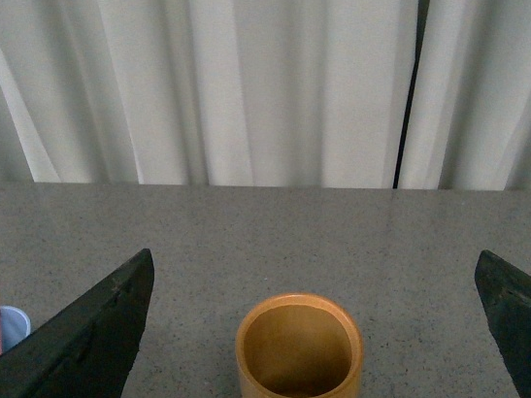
end effector tip to the holder at x=298, y=348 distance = 23.2 cm.
